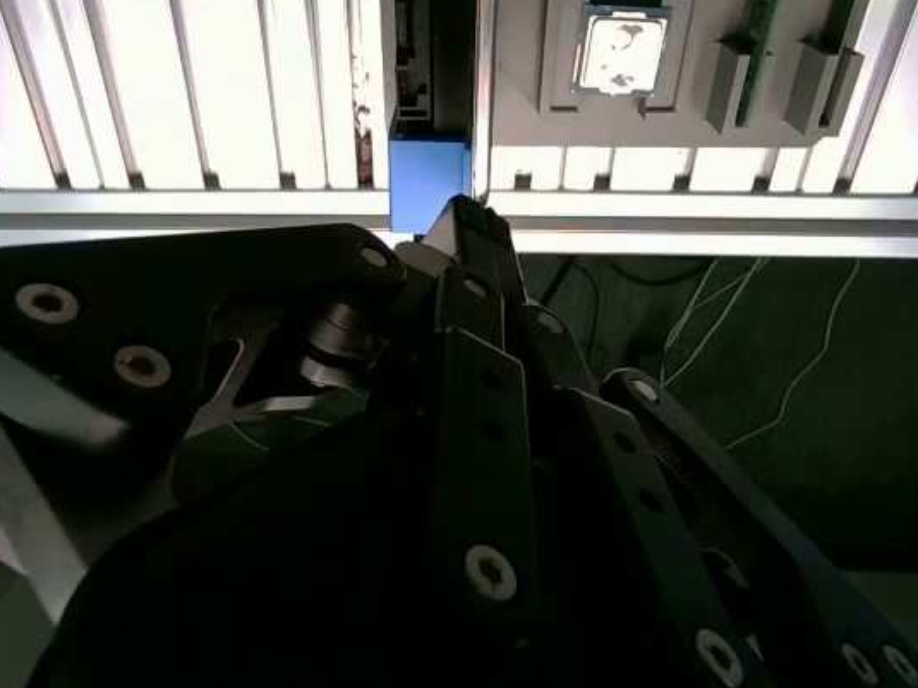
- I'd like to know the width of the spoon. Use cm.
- No spoon in view, so I can't say.
- I'd like to know the width of the processor chip. Use cm.
- 3.5 cm
